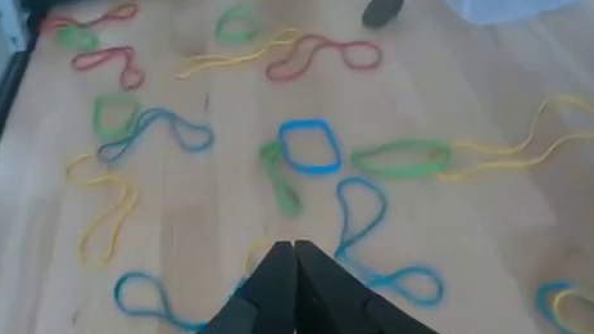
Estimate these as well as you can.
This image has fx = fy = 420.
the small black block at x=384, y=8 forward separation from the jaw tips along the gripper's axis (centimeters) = 38.3
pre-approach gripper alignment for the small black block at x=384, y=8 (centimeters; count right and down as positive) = [13.1, -8.9]
